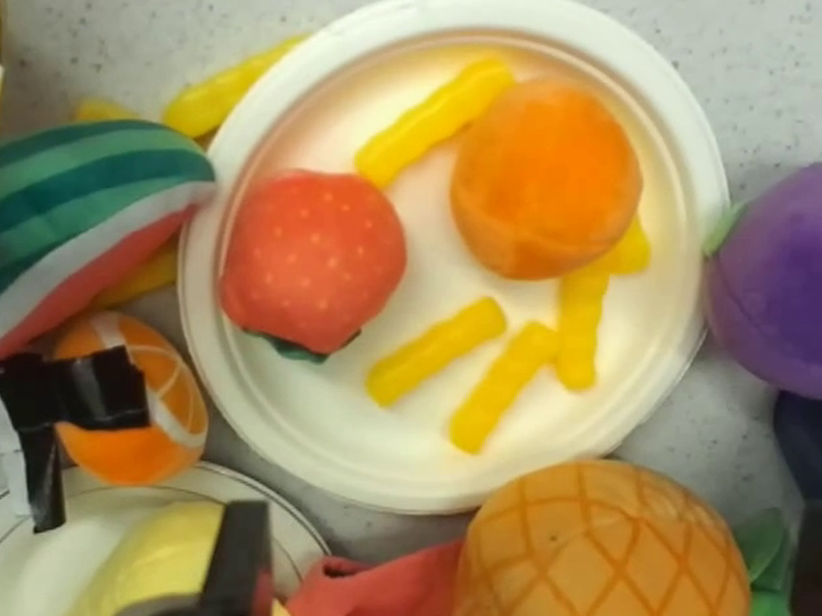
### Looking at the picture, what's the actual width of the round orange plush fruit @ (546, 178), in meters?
0.054 meters

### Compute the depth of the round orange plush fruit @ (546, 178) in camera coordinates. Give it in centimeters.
25.9 centimeters

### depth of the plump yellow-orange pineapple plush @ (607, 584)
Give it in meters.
0.297 meters

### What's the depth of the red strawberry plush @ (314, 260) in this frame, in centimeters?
27.2 centimeters

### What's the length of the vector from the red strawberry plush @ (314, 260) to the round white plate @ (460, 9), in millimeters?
80 millimeters

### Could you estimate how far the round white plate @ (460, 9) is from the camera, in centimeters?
27.1 centimeters

